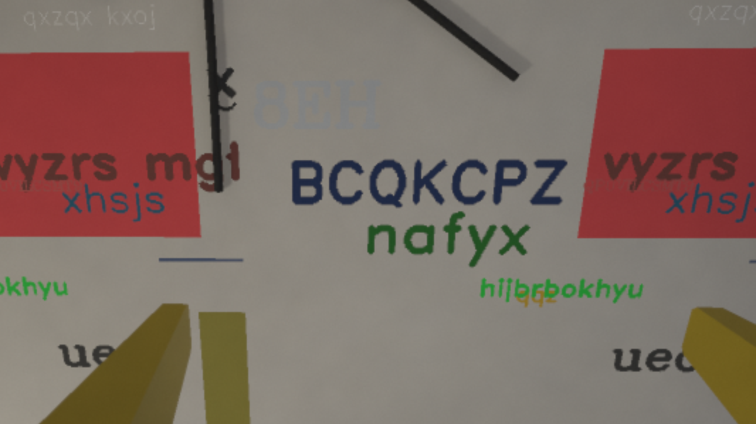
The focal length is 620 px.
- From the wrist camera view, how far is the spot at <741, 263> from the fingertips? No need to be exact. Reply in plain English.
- It's 24cm.
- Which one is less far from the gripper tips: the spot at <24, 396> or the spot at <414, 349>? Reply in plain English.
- Looks like the spot at <414, 349>.
